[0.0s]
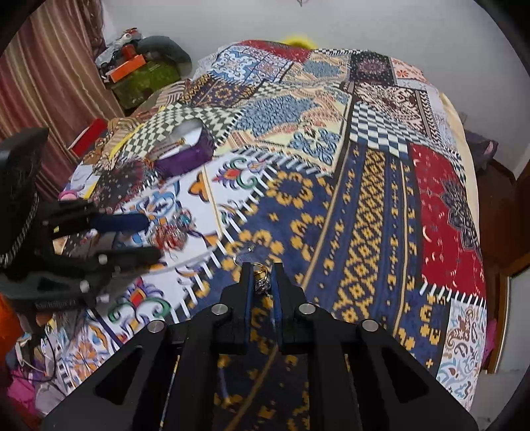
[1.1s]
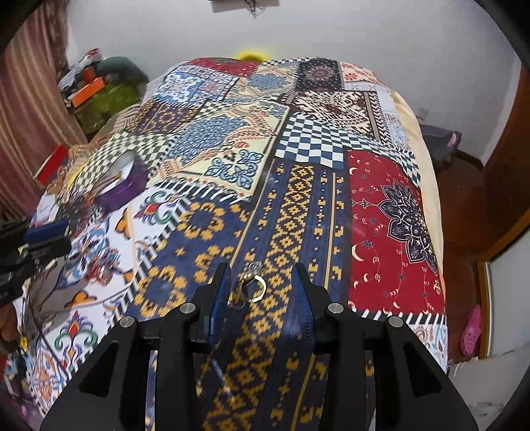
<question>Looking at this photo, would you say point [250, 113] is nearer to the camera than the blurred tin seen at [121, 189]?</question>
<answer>no</answer>
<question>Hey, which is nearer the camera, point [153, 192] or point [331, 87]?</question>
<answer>It's point [153, 192].</answer>
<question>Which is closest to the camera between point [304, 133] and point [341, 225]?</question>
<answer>Point [341, 225] is closer to the camera.</answer>
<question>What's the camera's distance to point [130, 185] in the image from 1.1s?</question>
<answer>Estimated at 0.229 m.</answer>
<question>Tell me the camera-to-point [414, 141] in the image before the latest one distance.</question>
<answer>Around 0.221 m.</answer>
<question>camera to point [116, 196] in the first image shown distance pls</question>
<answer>Maybe 0.269 m.</answer>
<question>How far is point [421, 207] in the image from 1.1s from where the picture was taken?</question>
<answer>About 0.237 m.</answer>
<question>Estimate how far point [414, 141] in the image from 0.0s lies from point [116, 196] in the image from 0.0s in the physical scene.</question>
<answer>approx 0.465 m</answer>
